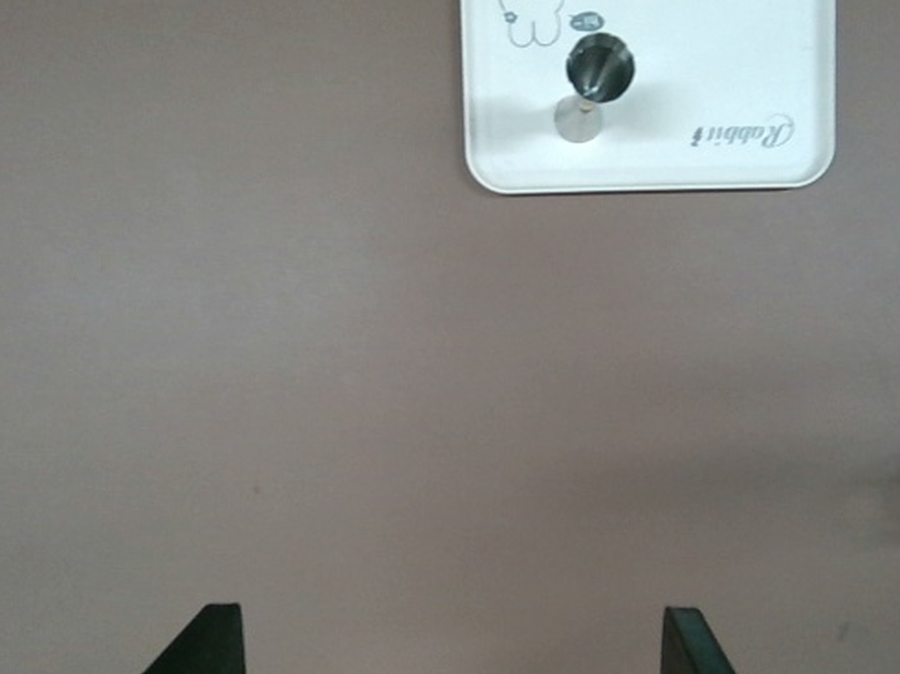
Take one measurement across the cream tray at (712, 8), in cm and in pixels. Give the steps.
Physical size: about 31.2 cm
Edges: (462, 65), (834, 65)
Size in pixels = 834 - 462 = 372 px
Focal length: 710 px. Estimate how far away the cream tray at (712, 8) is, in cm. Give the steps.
Distance = focal length * physical size / size in pixels = 710 * 31.2 / 372 = 59.5 cm
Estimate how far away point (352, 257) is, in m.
0.59
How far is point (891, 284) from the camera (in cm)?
61.3
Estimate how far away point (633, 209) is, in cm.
59.9
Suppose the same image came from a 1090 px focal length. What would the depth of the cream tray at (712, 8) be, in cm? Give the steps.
Distance = focal length * physical size / size in pixels = 1090 * 31.2 / 372 = 91.4 cm
